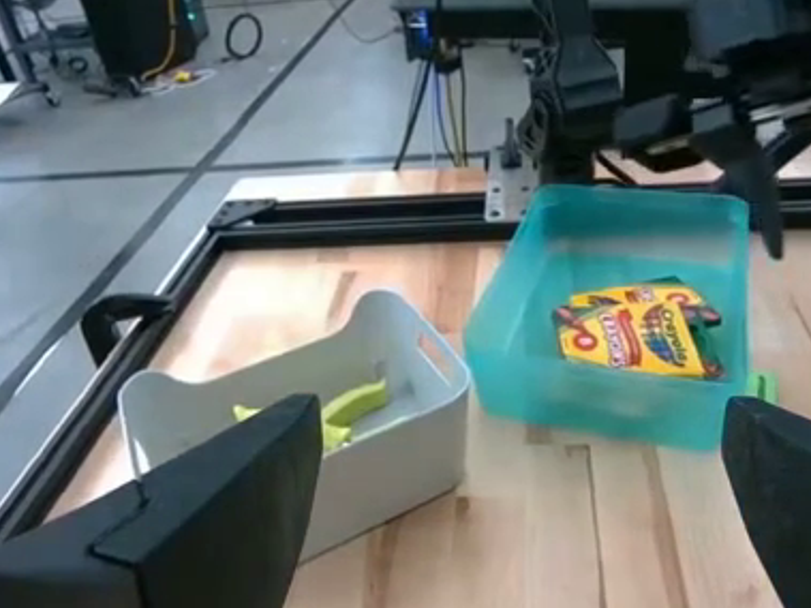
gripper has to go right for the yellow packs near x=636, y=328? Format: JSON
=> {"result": true}
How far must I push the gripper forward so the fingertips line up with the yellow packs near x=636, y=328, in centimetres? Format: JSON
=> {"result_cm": 38.2}
